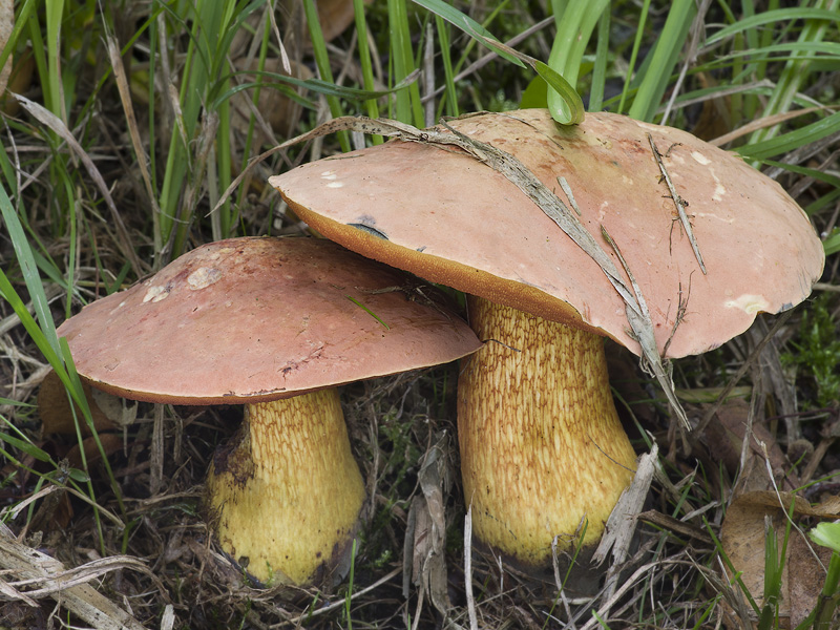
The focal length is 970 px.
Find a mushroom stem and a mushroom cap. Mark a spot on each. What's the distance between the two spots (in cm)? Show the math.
Mushroom stem: at (538, 433), depth ≈ 23.6 cm
Mushroom cap: at (606, 189), depth ≈ 21.2 cm
Difference in the image plane ≈ 5.7 cm
Depth difference = 23.6 − 21.2 = 2.4 cm
Straight-line distance = √(difference in the image plane² + depth difference²) = √(5.7² + 2.4²) = 6.2 cm
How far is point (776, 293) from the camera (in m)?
0.202
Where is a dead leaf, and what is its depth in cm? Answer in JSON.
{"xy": [757, 449], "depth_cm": 25.8}
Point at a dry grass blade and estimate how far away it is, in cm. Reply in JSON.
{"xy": [537, 196], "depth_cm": 20.2}
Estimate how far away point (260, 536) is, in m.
0.238
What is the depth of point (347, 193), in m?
0.199
